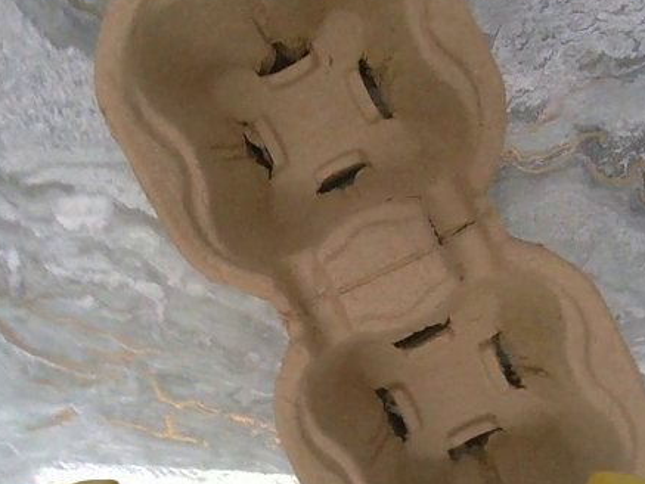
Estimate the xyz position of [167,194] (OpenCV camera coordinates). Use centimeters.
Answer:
(-4.4, -1.4, 16.9)

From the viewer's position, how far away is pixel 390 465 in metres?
0.195

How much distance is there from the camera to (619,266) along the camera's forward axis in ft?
0.742

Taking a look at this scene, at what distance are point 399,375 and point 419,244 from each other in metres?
0.066

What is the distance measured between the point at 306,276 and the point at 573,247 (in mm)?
117

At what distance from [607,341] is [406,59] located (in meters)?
0.102

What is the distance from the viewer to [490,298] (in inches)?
6.96

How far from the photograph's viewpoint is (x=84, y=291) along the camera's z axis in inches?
9.73

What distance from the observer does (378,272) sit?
16.6 centimetres

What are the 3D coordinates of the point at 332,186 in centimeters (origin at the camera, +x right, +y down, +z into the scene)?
(0.4, -1.9, 20.7)

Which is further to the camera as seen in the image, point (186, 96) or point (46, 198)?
point (46, 198)

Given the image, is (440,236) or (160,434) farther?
(160,434)

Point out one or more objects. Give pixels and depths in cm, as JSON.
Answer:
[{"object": "brown moulded-pulp cup carrier", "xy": [377, 270], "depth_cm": 16.6}]

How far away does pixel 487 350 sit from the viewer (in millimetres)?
203

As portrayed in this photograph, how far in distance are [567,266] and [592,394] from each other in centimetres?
4.0

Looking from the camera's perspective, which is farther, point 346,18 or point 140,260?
point 140,260

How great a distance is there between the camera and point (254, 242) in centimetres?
18.2

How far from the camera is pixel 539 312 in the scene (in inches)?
6.76
